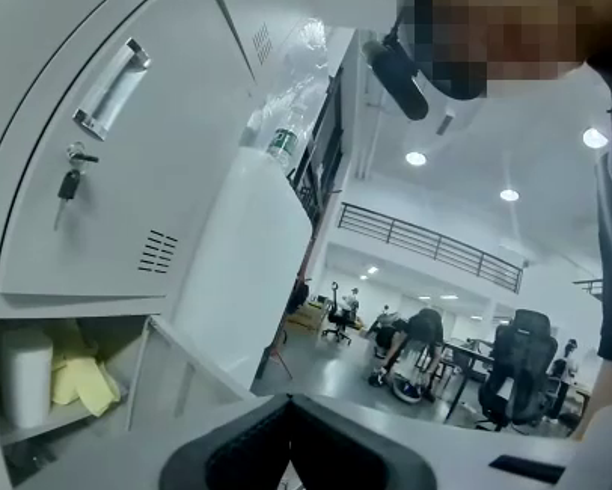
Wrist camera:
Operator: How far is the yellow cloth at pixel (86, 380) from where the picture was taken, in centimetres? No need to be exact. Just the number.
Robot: 24
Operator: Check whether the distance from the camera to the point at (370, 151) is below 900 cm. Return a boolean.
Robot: True
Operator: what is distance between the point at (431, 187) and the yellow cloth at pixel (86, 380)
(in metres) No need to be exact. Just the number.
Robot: 6.52
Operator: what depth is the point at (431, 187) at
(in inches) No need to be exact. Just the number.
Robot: 215
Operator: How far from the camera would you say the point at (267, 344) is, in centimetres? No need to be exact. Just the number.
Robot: 79
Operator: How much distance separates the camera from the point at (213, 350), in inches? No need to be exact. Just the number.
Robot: 18
